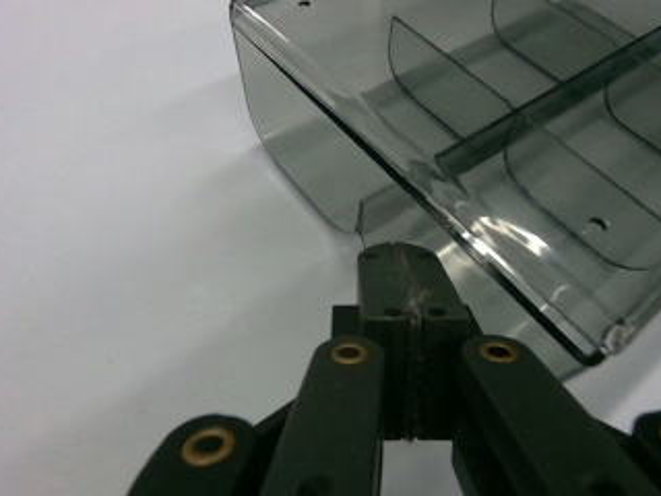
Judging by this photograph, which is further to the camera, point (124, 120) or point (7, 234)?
point (124, 120)

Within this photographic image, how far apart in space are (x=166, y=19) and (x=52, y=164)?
88mm

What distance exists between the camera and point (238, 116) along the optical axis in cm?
17.0

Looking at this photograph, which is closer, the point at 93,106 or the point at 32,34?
the point at 93,106

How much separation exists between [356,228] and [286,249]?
2.4 cm

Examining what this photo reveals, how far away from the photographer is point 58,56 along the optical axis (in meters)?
0.185

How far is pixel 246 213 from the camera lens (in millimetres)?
147

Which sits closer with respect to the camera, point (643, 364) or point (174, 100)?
point (643, 364)

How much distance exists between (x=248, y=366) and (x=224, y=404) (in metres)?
0.011

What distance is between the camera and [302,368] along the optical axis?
0.396 feet

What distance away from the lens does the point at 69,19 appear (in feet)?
0.647

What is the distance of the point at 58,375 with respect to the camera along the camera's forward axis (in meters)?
0.117

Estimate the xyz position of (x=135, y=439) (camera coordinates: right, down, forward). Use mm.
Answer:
(-46, 46, 110)

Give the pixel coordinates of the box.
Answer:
(540, 156)

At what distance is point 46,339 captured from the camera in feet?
0.400

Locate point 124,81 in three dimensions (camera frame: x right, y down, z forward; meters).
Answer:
(-0.079, -0.064, 0.178)

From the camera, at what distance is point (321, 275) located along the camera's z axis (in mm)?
136

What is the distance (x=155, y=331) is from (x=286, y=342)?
0.116 ft
